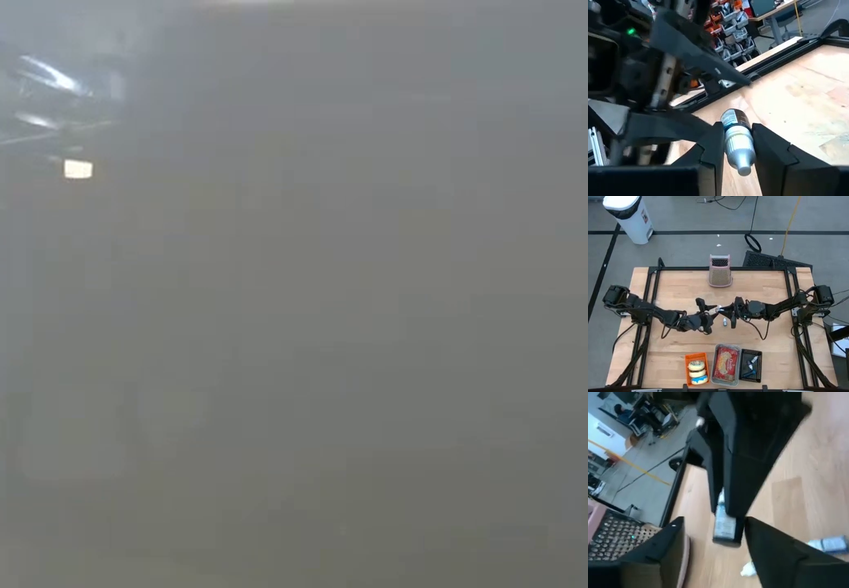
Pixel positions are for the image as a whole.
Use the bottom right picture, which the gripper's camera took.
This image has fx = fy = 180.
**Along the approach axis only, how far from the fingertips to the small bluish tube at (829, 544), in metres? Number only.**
0.067

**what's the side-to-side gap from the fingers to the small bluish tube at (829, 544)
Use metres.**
right: 0.137

